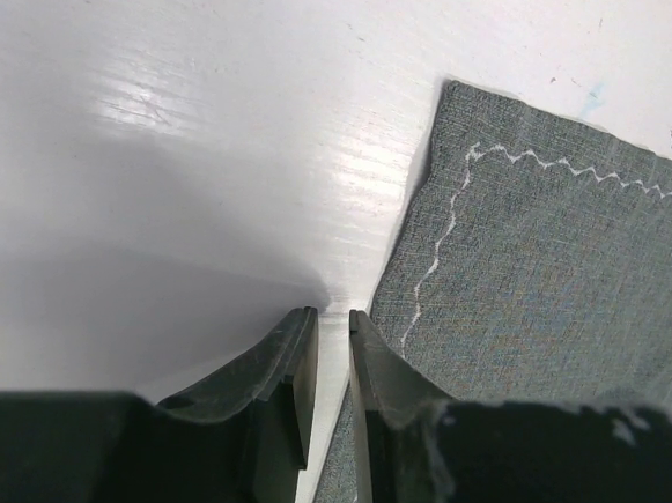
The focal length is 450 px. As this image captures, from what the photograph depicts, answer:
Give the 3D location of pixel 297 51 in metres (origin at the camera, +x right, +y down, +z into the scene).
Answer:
(-0.010, -0.054, 0.123)

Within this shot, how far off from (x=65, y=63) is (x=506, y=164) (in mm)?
149

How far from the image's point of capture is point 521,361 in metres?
0.232

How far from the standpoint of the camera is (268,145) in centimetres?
12.7

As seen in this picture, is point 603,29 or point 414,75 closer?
point 414,75

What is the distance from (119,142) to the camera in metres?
0.109

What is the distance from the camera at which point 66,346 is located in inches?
4.62

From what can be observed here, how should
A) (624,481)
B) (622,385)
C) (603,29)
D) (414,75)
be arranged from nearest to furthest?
(624,481) → (414,75) → (603,29) → (622,385)

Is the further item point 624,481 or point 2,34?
point 2,34

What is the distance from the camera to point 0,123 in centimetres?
9.7

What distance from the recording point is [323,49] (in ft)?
0.416

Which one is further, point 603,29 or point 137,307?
point 603,29

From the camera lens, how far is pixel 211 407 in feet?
0.224

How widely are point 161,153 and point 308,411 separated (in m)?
0.085

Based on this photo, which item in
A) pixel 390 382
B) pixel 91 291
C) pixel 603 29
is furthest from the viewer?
pixel 603 29

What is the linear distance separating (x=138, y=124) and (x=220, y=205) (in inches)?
1.13

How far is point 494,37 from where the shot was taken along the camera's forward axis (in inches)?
6.12

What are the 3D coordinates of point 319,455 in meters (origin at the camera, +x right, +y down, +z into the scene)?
(-0.007, 0.081, 0.178)

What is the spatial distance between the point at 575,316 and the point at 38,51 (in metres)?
0.258

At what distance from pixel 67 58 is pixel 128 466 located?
96mm

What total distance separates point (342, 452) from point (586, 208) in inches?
6.37

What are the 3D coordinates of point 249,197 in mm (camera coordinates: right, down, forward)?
(-25, -15, 130)

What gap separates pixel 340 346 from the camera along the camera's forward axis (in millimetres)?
165
